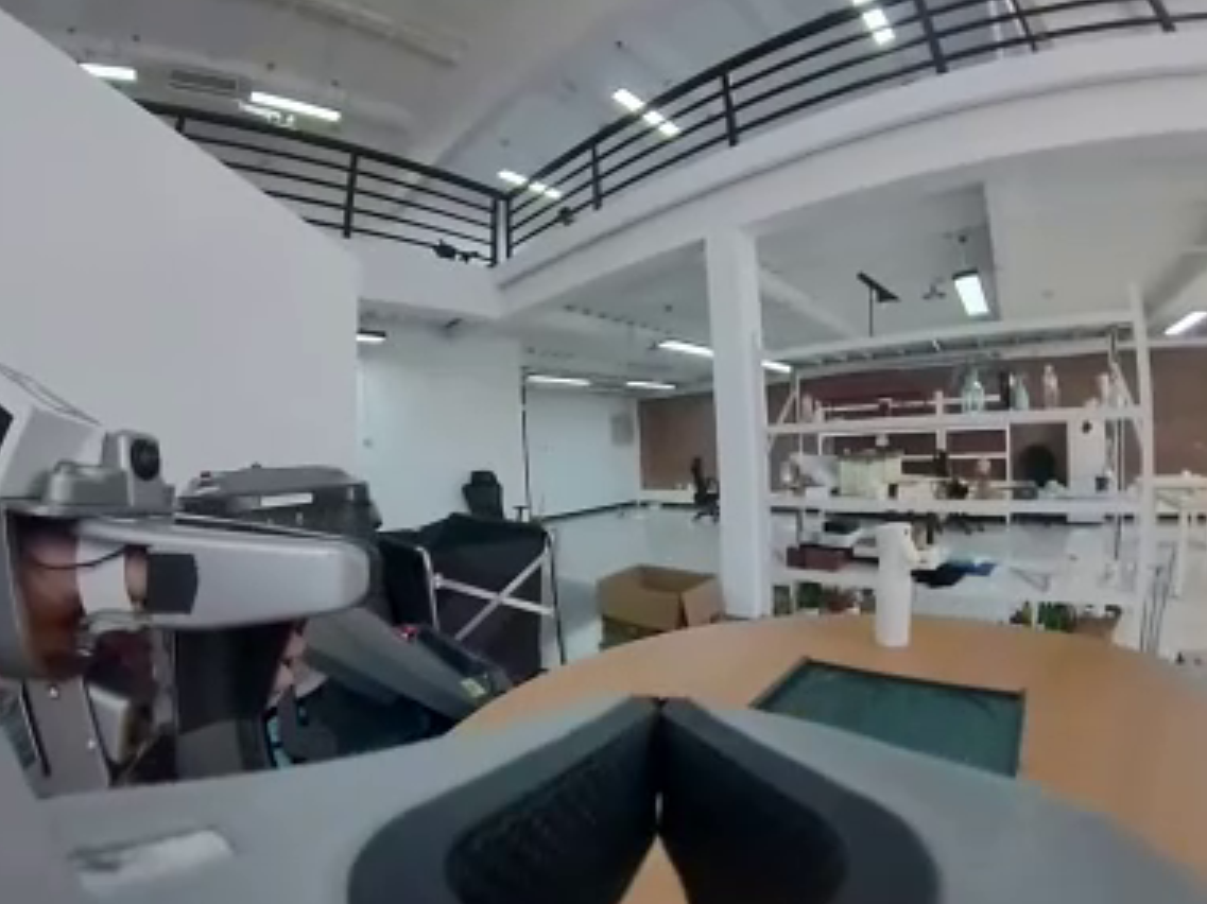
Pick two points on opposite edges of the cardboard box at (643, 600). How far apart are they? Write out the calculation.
True span ≈ 71.8 cm
Edges: (598, 612), (716, 583)
Span in pixels = sqrt((716 - 598)^2 + (612 - 583)^2) = 122 px
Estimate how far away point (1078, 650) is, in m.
0.59
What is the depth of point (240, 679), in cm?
14.8
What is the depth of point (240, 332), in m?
1.42
